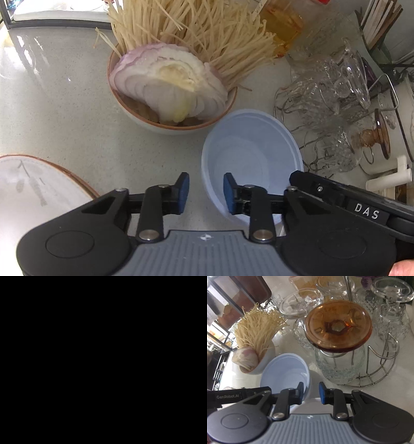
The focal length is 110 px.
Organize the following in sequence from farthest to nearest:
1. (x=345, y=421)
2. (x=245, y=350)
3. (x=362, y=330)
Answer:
(x=245, y=350) → (x=362, y=330) → (x=345, y=421)

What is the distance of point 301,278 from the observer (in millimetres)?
214

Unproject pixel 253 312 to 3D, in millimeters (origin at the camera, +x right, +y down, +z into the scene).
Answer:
(-145, -119, 227)

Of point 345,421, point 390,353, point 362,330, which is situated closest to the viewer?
point 345,421

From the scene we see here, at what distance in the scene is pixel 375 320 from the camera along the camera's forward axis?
0.140 meters

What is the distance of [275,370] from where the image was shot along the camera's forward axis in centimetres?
20.7

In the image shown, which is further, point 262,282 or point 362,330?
point 262,282

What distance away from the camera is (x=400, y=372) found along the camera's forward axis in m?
0.151

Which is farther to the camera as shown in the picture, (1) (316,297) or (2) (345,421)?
(1) (316,297)

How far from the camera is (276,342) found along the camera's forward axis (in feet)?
1.063

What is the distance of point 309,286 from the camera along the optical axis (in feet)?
0.770

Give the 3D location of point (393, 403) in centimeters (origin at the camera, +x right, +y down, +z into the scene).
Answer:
(14.6, 7.7, 13.5)

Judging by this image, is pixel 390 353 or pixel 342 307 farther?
pixel 390 353

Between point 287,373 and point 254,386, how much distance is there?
15.1 centimetres

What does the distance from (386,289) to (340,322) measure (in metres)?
0.092

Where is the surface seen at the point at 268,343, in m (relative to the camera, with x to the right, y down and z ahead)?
(-0.090, -0.035, 0.217)

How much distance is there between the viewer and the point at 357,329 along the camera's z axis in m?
0.076

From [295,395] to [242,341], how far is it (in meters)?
0.233

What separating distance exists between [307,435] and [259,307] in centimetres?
30.1

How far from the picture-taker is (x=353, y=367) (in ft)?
0.404

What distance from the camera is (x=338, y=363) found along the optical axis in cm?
12.8

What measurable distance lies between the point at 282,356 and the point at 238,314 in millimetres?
349

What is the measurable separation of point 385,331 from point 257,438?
175 mm
